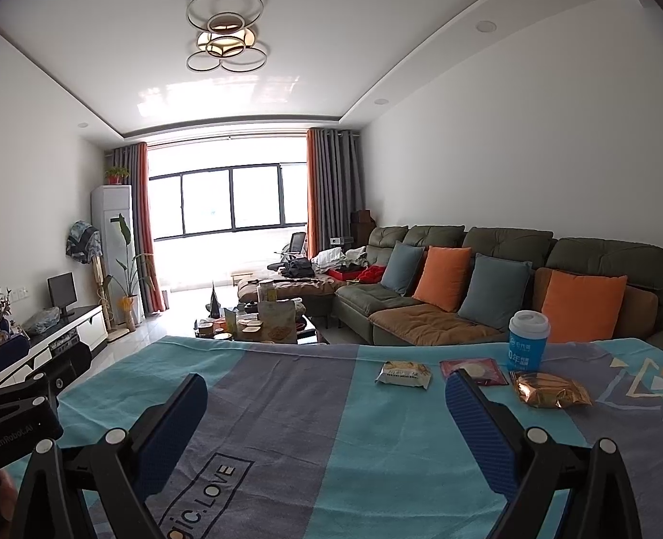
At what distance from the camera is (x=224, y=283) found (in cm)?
470.0

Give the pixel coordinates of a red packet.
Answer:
(473, 372)

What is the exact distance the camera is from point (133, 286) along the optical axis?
2.88 m

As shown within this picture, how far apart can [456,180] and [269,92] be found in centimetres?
202.8

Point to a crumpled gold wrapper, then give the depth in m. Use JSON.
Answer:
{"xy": [552, 391], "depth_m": 0.233}

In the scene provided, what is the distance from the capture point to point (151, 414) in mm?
70

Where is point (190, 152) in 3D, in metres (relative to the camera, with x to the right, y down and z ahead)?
(-2.148, -1.851, 3.932)

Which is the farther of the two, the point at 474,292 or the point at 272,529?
the point at 474,292

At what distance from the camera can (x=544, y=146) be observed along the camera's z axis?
1320 mm

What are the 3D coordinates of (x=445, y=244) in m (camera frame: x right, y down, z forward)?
(0.841, -0.193, 2.053)

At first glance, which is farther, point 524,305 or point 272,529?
point 524,305

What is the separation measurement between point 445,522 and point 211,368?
1.152 feet

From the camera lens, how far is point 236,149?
164.43 inches

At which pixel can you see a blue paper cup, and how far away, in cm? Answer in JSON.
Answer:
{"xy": [528, 341], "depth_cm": 29.9}

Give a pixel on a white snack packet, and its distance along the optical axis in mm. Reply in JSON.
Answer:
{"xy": [403, 375], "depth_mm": 325}

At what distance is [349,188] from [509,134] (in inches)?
100.54

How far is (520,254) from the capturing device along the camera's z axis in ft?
4.60

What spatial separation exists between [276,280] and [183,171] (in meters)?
3.06

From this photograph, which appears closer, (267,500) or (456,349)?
(267,500)

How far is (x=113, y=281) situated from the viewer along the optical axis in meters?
2.63

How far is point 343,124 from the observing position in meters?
3.62
